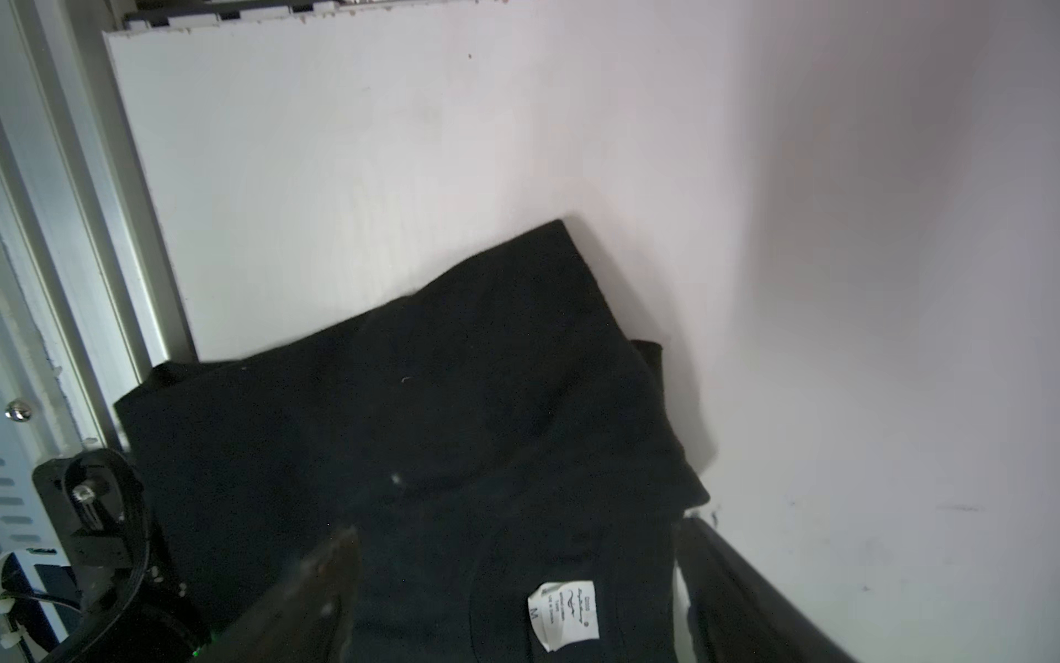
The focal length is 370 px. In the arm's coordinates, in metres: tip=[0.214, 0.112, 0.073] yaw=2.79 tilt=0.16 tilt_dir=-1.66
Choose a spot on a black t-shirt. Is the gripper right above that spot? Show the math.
Black t-shirt: at (458, 424)
Where the gripper would land: (529, 422)
Gap right in the image ≈ -0.028 m
Gap up in the image ≈ -0.002 m
Image right, in the arm's axes = (cos(yaw), sin(yaw)) = (cos(2.79), sin(2.79)) = (-0.939, 0.344)
Image up, in the arm's axes = (-sin(yaw), cos(yaw)) = (-0.344, -0.939)
Move = gap right × image right + gap up × image up = -0.028 × (-0.939, 0.344) + (-0.002) × (-0.344, -0.939) = (0.027, -0.008) m
Goal = tip + move = (0.214, 0.112) + (0.027, -0.008) = (0.241, 0.104) m
Length of the move = √(0.027² + (-0.008)²) = 0.028 m
Lined up (within 0.02 m)? 0.028 ≥ 0.02, so no
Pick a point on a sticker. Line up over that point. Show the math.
Sticker: at (561, 604)
Where the gripper would land: (529, 422)
Gap right in the image ≈ 0.015 m
Gap up in the image ≈ -0.088 m
Image right, in the arm's axes = (cos(yaw), sin(yaw)) = (cos(2.79), sin(2.79)) = (-0.939, 0.344)
Image up, in the arm's axes = (-sin(yaw), cos(yaw)) = (-0.344, -0.939)
Move = gap right × image right + gap up × image up = 0.015 × (-0.939, 0.344) + (-0.088) × (-0.344, -0.939) = (0.016, 0.088) m
Goal = tip + move = (0.214, 0.112) + (0.016, 0.088) = (0.230, 0.200) m
Length of the move = √(0.016² + 0.088²) = 0.089 m
Lined up before moving (within 0.02 m)? 0.089 ≥ 0.02, so no
